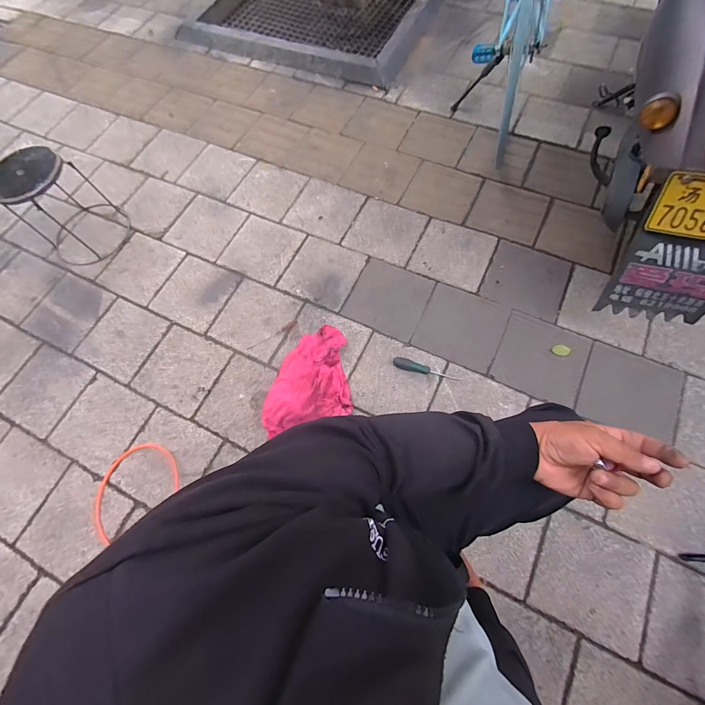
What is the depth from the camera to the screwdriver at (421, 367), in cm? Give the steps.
Opposite edges: (392, 362), (458, 378)
Physical size parallel to the image plane: about 20.5 cm
Apparent size = sqrt((458 - 392)^2 + (378 - 362)^2) = 68 px
Focal length: about 350 px
Distance from the camera = focal length * physical size / apparent size = 350 * 20.5 / 68 = 105.5 cm
